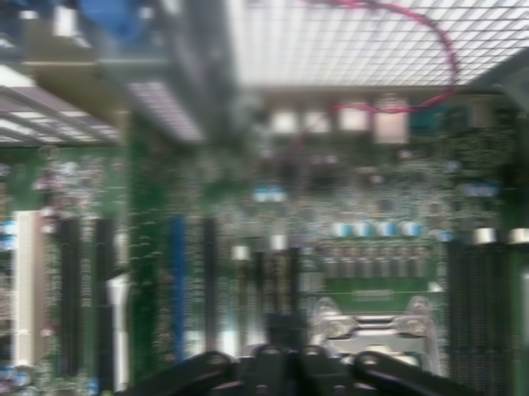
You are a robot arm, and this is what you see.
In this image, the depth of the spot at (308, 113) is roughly 18.2 centimeters.
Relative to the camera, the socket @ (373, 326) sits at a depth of 18.9 centimeters.
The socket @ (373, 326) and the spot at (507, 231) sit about 9.1 centimeters from each other.
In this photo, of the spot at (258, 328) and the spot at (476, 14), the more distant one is the spot at (258, 328).
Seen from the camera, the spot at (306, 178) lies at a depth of 19.5 centimeters.
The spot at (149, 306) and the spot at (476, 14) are 16.1 centimeters apart.
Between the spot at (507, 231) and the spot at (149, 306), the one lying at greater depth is the spot at (507, 231).
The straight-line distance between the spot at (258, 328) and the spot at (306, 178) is 9.2 centimeters.
